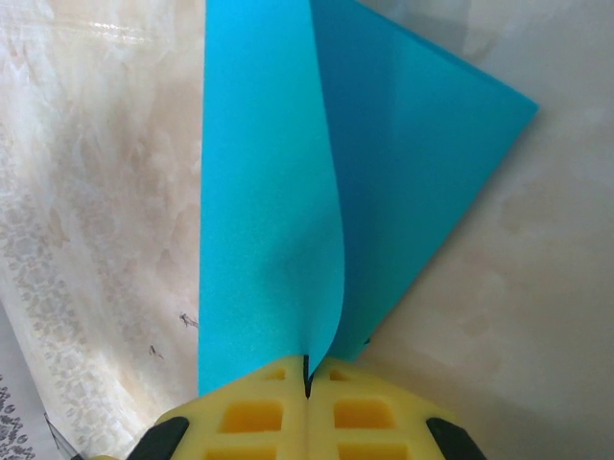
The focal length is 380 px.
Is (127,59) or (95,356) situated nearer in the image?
(127,59)

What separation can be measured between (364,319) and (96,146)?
14.9 cm

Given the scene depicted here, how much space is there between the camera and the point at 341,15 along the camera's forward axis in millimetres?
67

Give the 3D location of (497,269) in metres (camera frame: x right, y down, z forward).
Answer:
(0.034, 0.006, 0.066)

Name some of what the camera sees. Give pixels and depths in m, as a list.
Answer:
- beige marbled tabletop (537,288): 0.063 m

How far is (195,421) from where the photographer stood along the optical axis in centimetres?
6.2

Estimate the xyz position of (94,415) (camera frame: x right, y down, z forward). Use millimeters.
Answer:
(-208, 178, 365)

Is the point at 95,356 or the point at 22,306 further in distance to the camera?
the point at 22,306

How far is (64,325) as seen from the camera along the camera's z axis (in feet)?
1.10

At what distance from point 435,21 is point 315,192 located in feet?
0.12

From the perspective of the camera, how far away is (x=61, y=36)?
161 millimetres

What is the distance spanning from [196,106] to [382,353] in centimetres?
8.6

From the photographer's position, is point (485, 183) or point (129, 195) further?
point (129, 195)

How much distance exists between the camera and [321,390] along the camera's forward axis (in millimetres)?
72

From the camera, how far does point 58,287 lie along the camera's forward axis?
0.31 meters

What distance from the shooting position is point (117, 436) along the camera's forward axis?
0.32m

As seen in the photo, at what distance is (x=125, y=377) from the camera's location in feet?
0.82
